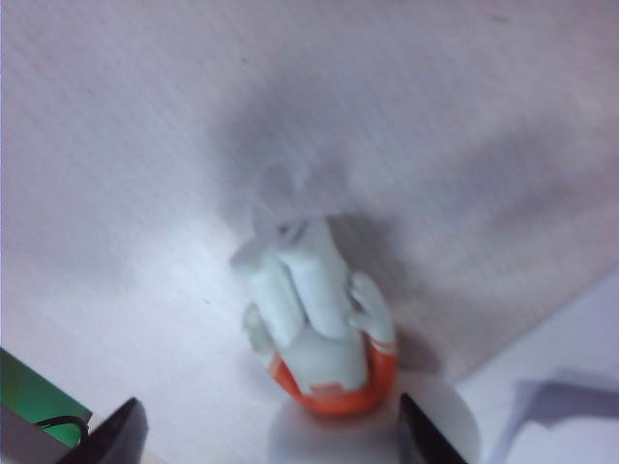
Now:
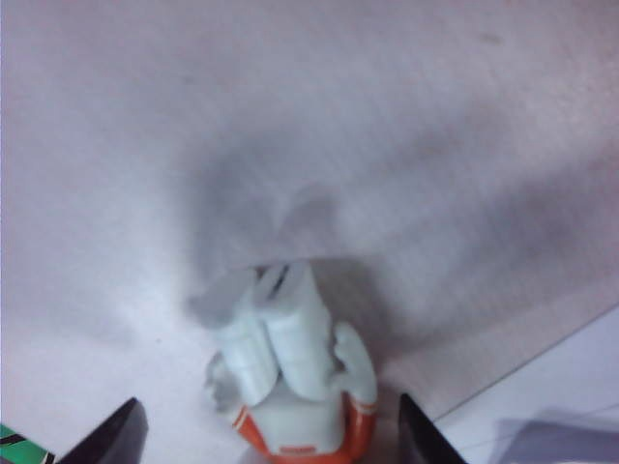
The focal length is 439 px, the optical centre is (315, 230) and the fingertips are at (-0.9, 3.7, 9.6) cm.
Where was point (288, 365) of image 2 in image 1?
[311, 307]
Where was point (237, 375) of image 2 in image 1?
[268, 321]
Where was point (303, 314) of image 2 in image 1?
[321, 259]
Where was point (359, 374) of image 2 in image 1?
[375, 314]
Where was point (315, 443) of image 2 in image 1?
[340, 379]
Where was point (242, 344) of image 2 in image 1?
[271, 290]
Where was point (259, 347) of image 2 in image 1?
[286, 293]
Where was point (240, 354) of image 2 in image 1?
[269, 299]
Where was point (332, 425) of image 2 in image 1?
[354, 363]
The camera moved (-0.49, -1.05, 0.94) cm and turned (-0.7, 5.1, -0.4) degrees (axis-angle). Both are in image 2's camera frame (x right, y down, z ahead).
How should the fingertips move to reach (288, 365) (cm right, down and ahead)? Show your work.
Same point in image 1: (311, 307)
Lens distortion: small
With the camera's turn undone = (311, 307) rotated by (0.7, -5.1, 0.4) degrees = (271, 302)
Shift in y = 302 - 365 = -63 px
Pixels from centre = 302 - 230 = 72 px
Depth = (focal length · move down - pixels from centre · move ahead) / shift = (439 · (-1.05) - 72 · 0.94) / (-63) = (-460.95 - 67.68) / (-63) = -528.63 / (-63) = 8.4 cm
Right of the camera = (x - centre x) · depth / focal length = (288 - 315) · 8.4 / 439 = -0.5 cm
Down from the camera = (y - centre y) · depth / focal length = (365 - 230) · 8.4 / 439 = 2.6 cm
Offset = (right, down, depth) - fingertips = (-0.5, 2.6, 8.4) - (-0.9, 3.7, 9.6) = (0.4, -1.1, -1.2) cm
Would closing now pinch that exact spot? maybe
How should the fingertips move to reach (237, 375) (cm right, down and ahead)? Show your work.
Same point in image 1: (268, 321)
Lens distortion: small
With the camera's turn undone = (268, 321) rotated by (0.7, -5.1, 0.4) degrees = (228, 316)
Shift in y = 316 - 375 = -59 px
Pixels from centre = 316 - 230 = 86 px
Depth = (focal length · move down - pixels from centre · move ahead) / shift = (439 · (-1.05) - 86 · 0.94) / (-59) = (-460.95 - 80.84) / (-59) = -541.79 / (-59) = 9.2 cm
Right of the camera = (x - centre x) · depth / focal length = (237 - 315) · 9.2 / 439 = -1.6 cm
Down from the camera = (y - centre y) · depth / focal length = (375 - 230) · 9.2 / 439 = 3.0 cm
Offset = (right, down, depth) - fingertips = (-1.6, 3.0, 9.2) - (-0.9, 3.7, 9.6) = (-0.7, -0.7, -0.4) cm
Would closing now pinch that exact spot? yes
